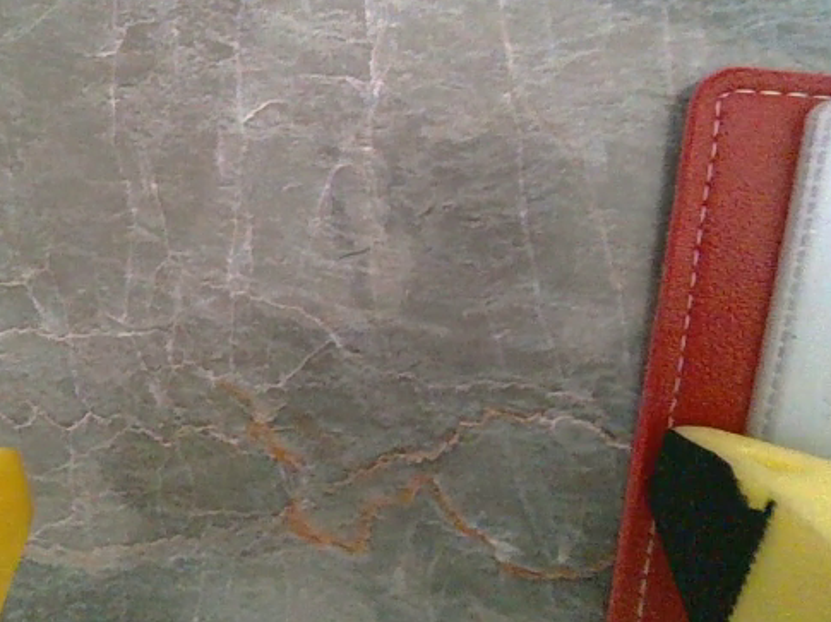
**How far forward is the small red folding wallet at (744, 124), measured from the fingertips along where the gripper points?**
2.1 centimetres.

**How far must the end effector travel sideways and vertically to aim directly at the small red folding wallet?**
Right: 5.6 centimetres, up: 4.3 centimetres.

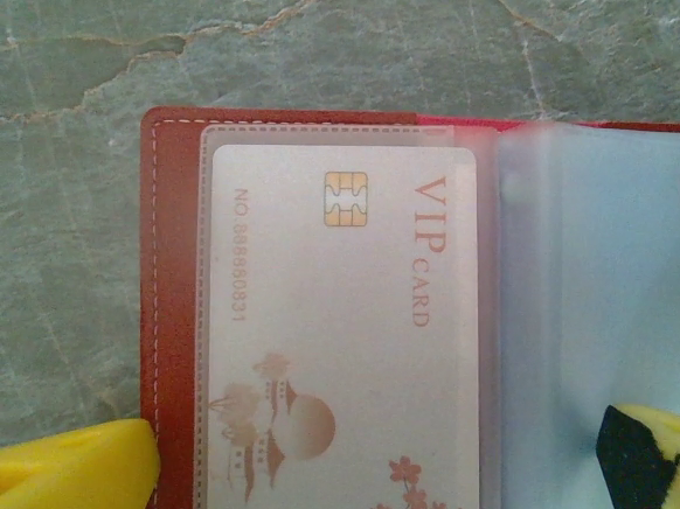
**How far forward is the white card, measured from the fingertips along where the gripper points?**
1.2 centimetres.

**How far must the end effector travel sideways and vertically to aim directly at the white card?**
Left: 0.7 centimetres, up: 2.0 centimetres.

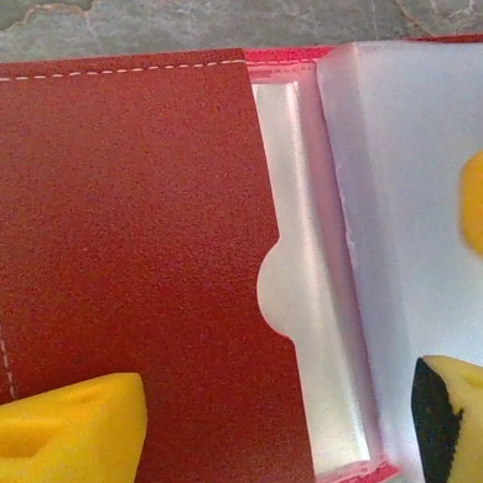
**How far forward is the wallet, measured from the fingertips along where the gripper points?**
1.7 centimetres.

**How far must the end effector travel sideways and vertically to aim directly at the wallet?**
Left: 3.3 centimetres, up: 3.3 centimetres.

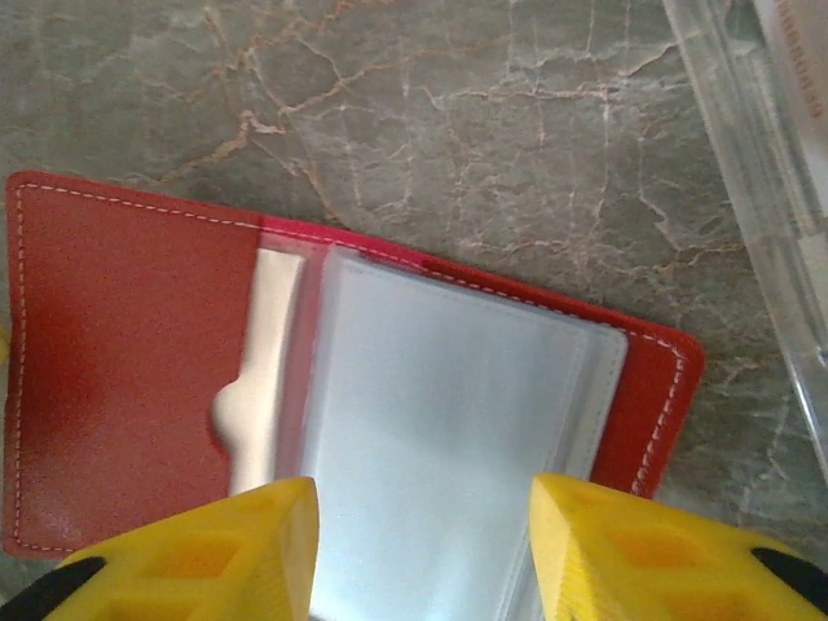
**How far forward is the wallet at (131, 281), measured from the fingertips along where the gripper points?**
4.3 centimetres.

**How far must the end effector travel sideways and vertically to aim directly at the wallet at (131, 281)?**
Left: 7.0 centimetres, up: 2.5 centimetres.

